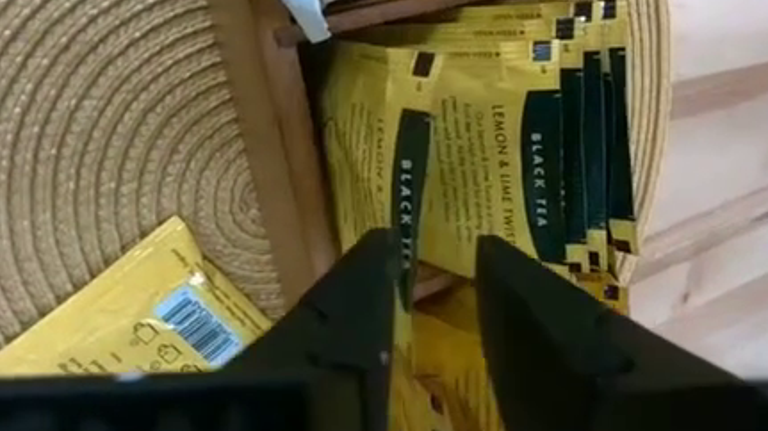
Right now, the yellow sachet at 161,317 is 4.2 in from the gripper tips.
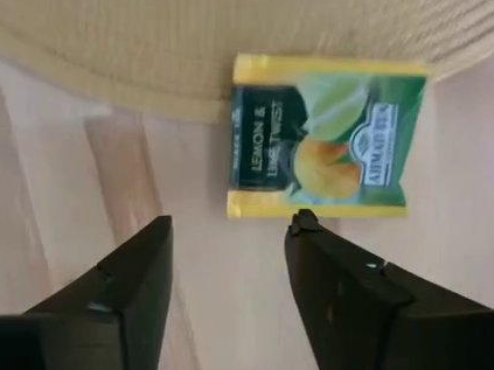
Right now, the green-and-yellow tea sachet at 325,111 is 2.8 in from the gripper tips.
